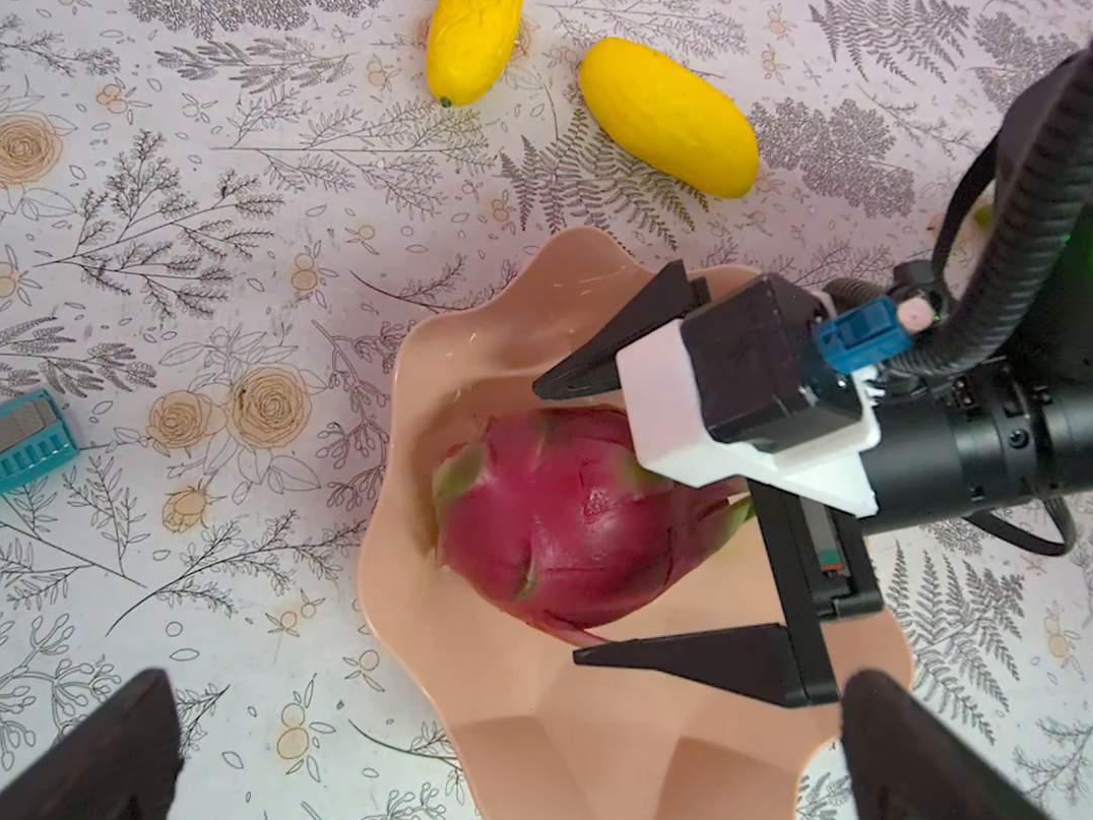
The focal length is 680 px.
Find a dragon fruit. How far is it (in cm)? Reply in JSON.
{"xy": [567, 530], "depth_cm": 21.9}
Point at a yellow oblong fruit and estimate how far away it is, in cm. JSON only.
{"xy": [661, 112], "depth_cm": 38.2}
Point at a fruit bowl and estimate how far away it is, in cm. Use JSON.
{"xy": [593, 755], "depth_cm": 29.0}
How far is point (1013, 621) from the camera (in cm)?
37.5
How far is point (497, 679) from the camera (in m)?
0.291
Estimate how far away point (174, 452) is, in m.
0.314
